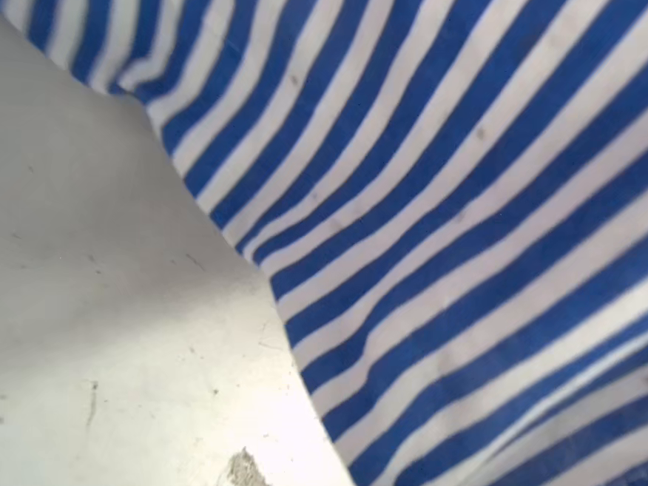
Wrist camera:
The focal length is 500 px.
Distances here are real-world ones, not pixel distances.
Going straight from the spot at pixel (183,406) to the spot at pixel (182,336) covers 2.1 cm.
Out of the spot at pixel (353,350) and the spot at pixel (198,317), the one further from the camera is the spot at pixel (198,317).
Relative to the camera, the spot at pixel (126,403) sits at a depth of 15.9 cm.
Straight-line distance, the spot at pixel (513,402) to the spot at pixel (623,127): 4.2 cm.
